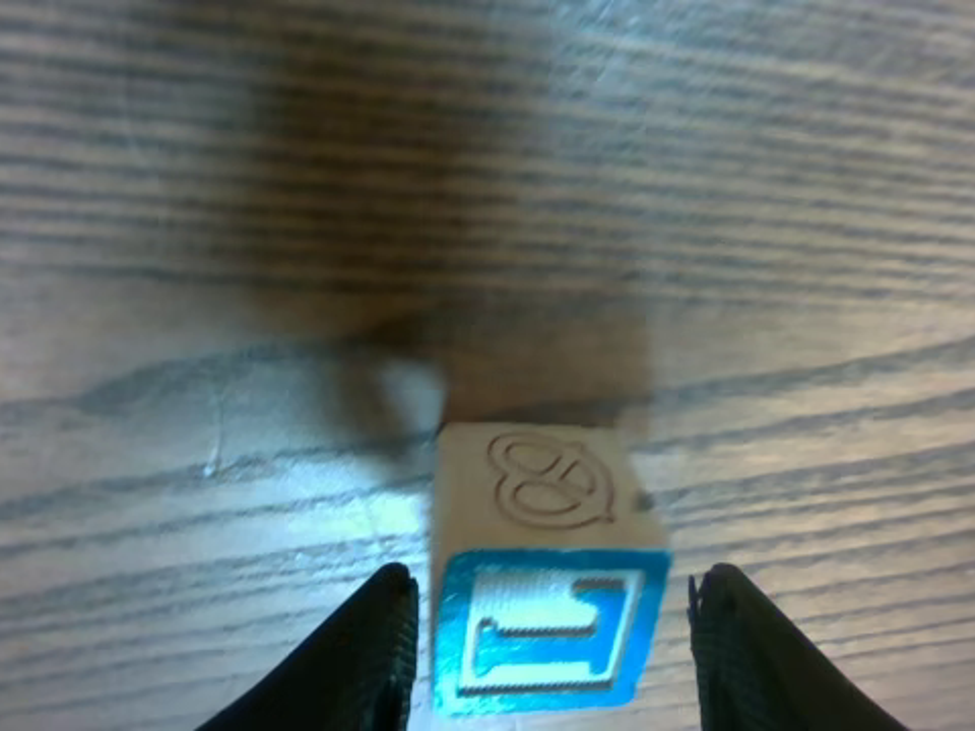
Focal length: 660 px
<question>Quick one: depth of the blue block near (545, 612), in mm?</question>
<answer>85 mm</answer>
